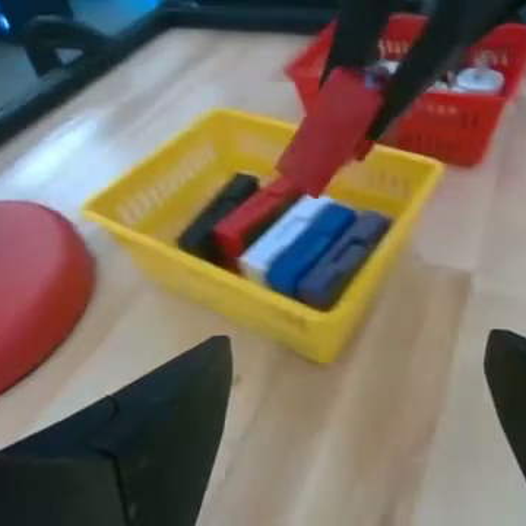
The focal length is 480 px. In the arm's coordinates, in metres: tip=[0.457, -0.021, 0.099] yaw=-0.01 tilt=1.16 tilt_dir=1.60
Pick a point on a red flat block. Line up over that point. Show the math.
Red flat block: pixel (322, 129)
Where the gripper would land: (371, 512)
Offset right in the image ≈ -0.009 m
Offset up in the image ≈ 0.069 m
Image right, in the arm's axes = (cos(yaw), sin(yaw)) = (cos(-0.01), sin(-0.01)) = (1.000, -0.010)
Image up, in the arm's axes = (-sin(yaw), cos(yaw)) = (0.010, 1.000)
Move = offset right * image right + offset up * image up = -0.009 * (1.000, -0.010) + 0.069 * (0.010, 1.000) = (-0.008, 0.069) m
Target = tip + move = (0.457, -0.021) + (-0.008, 0.069) = (0.449, 0.048) m
Distance to move = sqrt((-0.008)^2 + 0.069^2) = 0.069 m
Lined up to begin with (within 0.02 m)? 0.069 >= 0.02, so no
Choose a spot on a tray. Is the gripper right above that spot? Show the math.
Tray: pixel (395, 183)
Where the gripper would land: (371, 512)
Offset right in the image ≈ 0.024 m
Offset up in the image ≈ 0.146 m
Image right, in the arm's axes = (cos(yaw), sin(yaw)) = (cos(-0.01), sin(-0.01)) = (1.000, -0.010)
Image up, in the arm's axes = (-sin(yaw), cos(yaw)) = (0.010, 1.000)
Move = offset right * image right + offset up * image up = 0.024 * (1.000, -0.010) + 0.146 * (0.010, 1.000) = (0.025, 0.146) m
Target = tip + move = (0.457, -0.021) + (0.025, 0.146) = (0.482, 0.125) m
Distance to move = sqrt(0.025^2 + 0.146^2) = 0.148 m
Lined up (within 0.02 m)? 0.148 >= 0.02, so no
